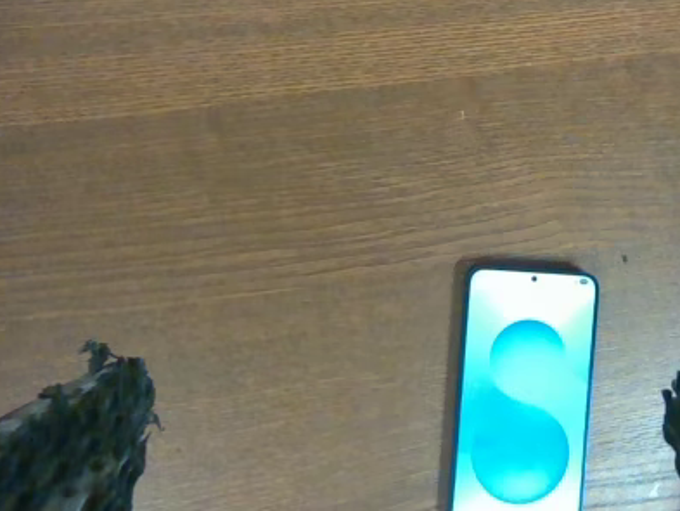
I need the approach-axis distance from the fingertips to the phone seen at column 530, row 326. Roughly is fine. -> 7 in
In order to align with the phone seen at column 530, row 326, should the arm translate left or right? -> right
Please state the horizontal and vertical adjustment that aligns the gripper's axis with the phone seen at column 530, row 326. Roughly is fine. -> right by 2 in, then down by 5 in
